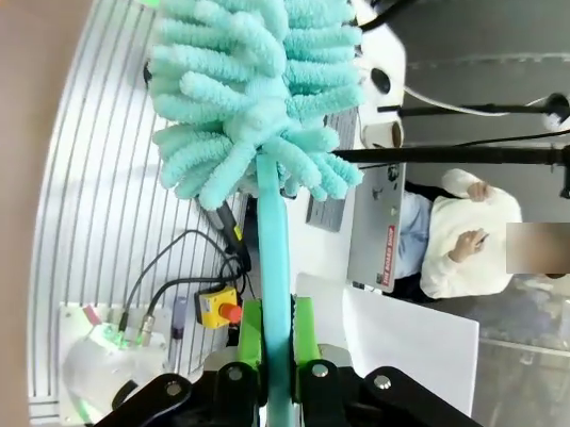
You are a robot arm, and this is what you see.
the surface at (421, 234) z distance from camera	1.50 m
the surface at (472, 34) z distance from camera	2.21 m
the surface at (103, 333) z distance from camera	0.61 m
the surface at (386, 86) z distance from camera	1.21 m
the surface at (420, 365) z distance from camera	0.57 m
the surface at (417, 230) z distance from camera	1.48 m
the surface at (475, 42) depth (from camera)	2.20 m
